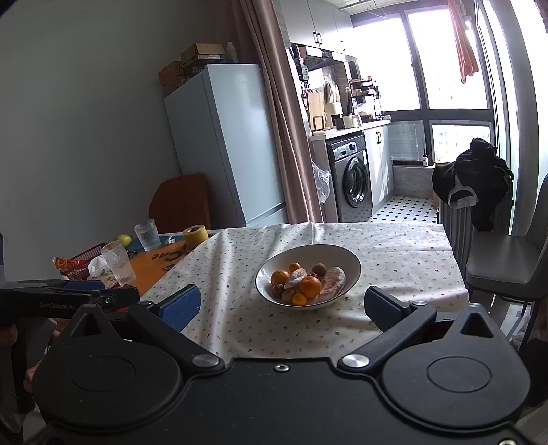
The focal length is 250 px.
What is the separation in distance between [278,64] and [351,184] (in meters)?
1.155

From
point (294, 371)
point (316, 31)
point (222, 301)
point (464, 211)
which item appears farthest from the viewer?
point (316, 31)

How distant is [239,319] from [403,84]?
118.78 inches

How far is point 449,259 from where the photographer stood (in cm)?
46.3

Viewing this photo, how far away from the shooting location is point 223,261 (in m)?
0.653

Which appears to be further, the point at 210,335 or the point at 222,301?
the point at 222,301

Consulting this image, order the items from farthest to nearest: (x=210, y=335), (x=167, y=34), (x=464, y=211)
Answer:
(x=167, y=34) → (x=464, y=211) → (x=210, y=335)

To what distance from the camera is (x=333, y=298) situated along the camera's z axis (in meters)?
0.400

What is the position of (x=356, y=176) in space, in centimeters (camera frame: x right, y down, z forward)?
(65.9, -42.9, 212.9)

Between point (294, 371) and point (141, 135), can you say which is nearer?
point (294, 371)

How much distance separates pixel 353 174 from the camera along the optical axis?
208.8 centimetres

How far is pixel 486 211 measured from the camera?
962mm

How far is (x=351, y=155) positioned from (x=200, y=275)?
1775mm

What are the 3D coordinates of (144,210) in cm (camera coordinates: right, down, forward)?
(-86.3, -9.8, 145.2)

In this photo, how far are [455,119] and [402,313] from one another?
116.35 inches

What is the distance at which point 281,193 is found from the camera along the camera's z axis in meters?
1.549

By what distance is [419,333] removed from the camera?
0.226 ft

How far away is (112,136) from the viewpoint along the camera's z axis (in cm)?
121.3

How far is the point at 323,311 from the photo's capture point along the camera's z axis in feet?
1.414

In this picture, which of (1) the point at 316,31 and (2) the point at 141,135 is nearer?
(2) the point at 141,135

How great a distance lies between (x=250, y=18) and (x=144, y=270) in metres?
1.535

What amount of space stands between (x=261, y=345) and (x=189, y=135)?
133.1 centimetres

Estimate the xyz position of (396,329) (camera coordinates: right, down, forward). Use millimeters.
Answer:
(36, 33, 70)
